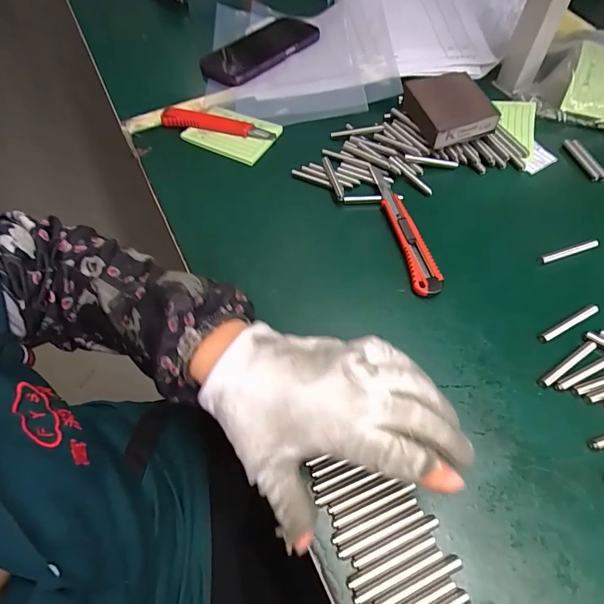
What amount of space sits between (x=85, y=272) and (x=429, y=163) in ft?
1.13

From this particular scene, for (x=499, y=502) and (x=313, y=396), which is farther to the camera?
(x=499, y=502)

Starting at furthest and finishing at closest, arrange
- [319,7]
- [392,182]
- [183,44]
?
[183,44] > [319,7] > [392,182]

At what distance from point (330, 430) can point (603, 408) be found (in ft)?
0.71

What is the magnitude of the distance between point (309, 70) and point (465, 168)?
0.25m

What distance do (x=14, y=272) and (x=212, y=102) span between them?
1.131ft

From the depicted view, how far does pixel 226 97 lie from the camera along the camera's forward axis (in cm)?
50.4

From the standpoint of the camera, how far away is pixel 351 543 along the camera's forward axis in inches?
9.62

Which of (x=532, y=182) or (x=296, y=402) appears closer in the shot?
(x=296, y=402)

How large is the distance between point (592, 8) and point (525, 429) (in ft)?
2.45

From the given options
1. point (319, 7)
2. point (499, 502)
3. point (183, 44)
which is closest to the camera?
point (499, 502)

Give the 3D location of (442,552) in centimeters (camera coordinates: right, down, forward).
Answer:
(8.5, 15.1, 24.2)

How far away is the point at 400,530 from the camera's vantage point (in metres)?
0.25

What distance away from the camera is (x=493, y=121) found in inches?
16.05

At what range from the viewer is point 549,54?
500 millimetres

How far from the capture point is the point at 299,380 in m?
0.23

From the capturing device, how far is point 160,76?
108.8cm

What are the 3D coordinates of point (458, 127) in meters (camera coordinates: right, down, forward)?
(0.156, -0.174, 0.399)

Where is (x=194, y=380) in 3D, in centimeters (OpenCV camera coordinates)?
(-6.6, 4.8, 24.7)

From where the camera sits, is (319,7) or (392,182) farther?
(319,7)

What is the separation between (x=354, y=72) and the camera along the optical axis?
1.620 ft

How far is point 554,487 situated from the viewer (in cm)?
26.5

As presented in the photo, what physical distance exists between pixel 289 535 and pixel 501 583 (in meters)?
0.14
